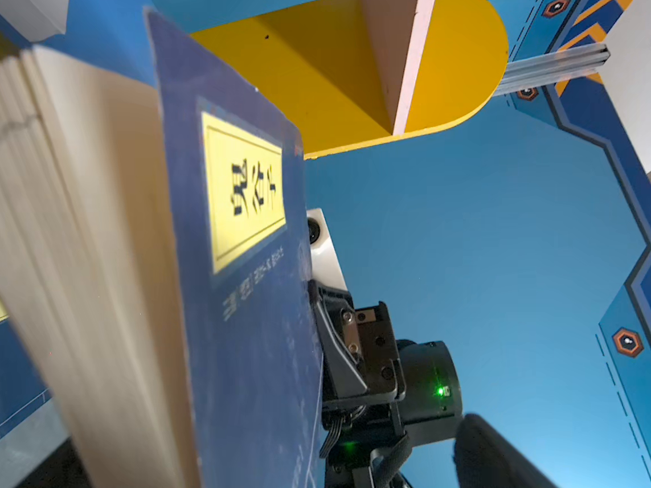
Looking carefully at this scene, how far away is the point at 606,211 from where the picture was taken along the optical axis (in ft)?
2.615

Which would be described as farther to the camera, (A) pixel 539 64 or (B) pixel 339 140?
(A) pixel 539 64

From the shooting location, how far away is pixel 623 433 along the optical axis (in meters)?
0.702

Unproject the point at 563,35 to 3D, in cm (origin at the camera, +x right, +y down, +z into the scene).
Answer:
(47.5, -39.8, 80.8)

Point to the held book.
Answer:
[255,357]

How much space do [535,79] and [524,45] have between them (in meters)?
0.078

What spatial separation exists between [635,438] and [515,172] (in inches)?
18.28

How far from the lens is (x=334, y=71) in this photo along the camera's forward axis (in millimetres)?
448

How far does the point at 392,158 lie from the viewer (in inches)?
33.79

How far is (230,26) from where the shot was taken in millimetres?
477

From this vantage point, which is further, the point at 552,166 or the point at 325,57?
the point at 552,166

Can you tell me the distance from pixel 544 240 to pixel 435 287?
8.87 inches

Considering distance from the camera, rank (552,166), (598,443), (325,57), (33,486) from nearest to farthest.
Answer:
(33,486)
(325,57)
(598,443)
(552,166)

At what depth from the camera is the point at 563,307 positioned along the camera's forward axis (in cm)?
75.6

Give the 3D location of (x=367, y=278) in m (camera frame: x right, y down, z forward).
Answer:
(0.079, 0.062, 0.793)

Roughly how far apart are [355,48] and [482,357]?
0.558 metres

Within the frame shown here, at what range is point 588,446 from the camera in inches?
27.51

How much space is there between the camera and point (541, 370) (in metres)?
0.732
